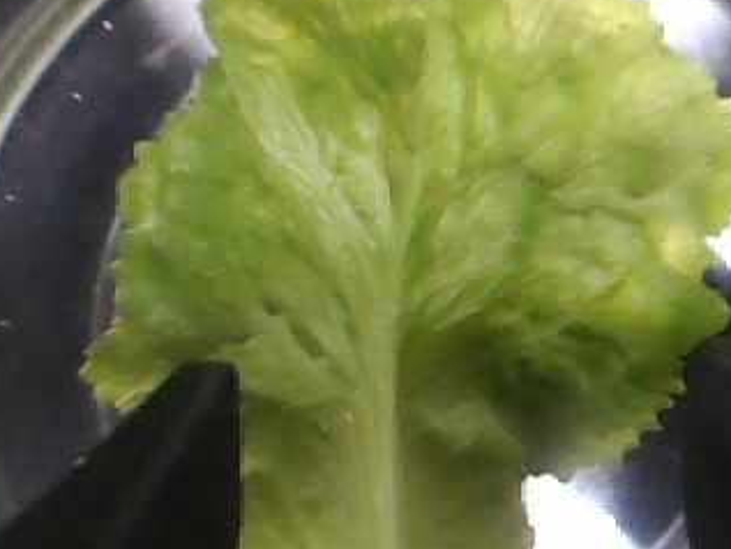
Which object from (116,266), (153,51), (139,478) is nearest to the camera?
(139,478)

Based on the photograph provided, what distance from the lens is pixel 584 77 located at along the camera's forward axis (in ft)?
0.460

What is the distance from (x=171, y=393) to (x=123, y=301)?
0.177 ft

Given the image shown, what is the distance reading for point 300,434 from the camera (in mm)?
145

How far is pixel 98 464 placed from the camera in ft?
0.318

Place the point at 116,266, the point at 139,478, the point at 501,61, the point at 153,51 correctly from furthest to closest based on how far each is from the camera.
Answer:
the point at 153,51 > the point at 116,266 > the point at 501,61 > the point at 139,478

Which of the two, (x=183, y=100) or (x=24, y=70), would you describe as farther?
(x=24, y=70)

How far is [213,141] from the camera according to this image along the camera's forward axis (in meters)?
0.153

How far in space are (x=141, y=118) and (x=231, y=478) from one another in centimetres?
9.8

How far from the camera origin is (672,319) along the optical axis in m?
0.150

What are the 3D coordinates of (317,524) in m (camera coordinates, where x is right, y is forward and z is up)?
(-0.006, 0.143, -0.030)

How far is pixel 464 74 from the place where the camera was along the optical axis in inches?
5.47

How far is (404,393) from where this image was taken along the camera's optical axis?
140 mm

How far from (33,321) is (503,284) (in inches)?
3.71

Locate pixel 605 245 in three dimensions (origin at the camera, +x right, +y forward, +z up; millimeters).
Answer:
(30, 141, 3)

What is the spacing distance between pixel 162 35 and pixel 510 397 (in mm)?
115

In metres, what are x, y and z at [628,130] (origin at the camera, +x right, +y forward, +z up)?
(0.033, 0.142, 0.018)

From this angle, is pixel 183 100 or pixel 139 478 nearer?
pixel 139 478

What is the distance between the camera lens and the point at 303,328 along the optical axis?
0.469 feet

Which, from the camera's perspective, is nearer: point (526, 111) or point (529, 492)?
point (526, 111)

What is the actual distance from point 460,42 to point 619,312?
0.127 ft

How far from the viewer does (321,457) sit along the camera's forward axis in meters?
0.143

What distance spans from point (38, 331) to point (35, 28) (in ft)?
0.191
